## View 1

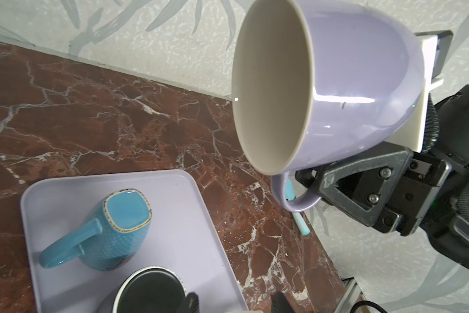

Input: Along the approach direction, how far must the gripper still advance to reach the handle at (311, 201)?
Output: Estimated 7.8cm.
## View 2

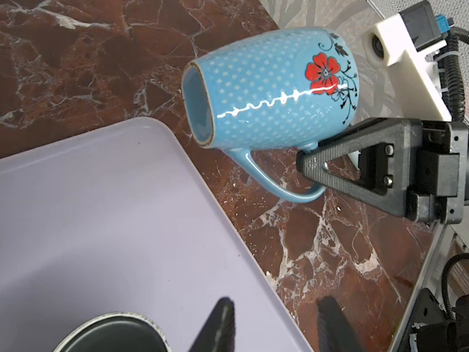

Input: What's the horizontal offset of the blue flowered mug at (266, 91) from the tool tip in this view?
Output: 0.3cm to the left.
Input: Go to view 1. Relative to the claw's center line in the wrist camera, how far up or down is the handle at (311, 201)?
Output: Should be 0.4cm up.
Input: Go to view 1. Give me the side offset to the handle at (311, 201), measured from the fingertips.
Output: Should be 6.1cm to the right.
